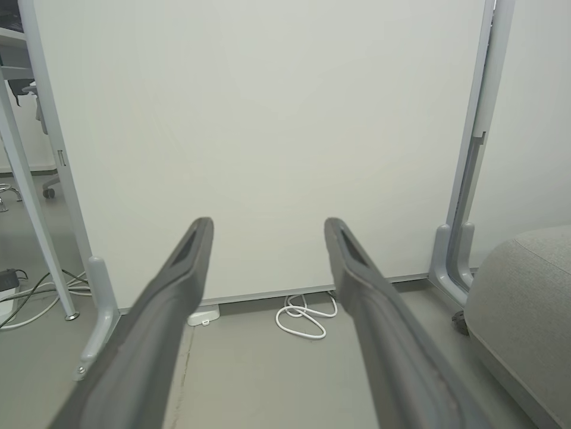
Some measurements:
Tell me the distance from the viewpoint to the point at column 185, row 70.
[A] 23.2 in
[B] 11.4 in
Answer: A
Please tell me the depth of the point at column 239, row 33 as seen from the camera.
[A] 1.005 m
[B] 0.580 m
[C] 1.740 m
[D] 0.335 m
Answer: B
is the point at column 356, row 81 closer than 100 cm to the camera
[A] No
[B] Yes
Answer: B
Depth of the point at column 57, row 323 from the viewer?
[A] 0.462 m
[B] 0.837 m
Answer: B
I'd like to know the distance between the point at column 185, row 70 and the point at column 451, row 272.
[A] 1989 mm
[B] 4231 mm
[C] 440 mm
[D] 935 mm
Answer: D
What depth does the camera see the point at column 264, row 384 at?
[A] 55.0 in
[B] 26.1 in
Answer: B
